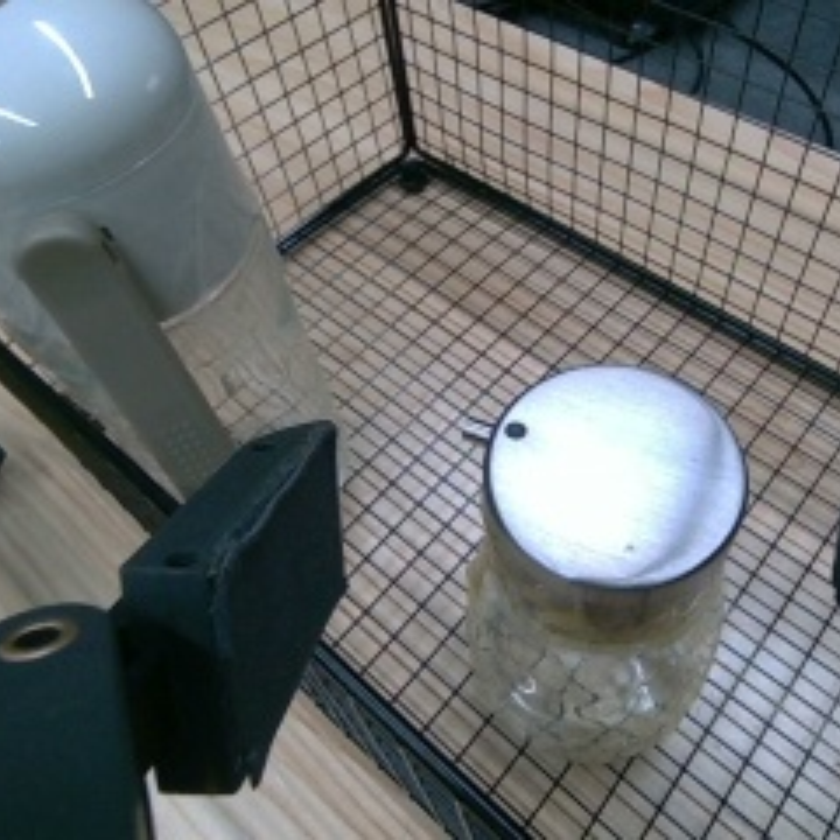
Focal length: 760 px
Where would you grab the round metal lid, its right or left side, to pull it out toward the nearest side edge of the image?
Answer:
right
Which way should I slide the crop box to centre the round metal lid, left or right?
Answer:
right
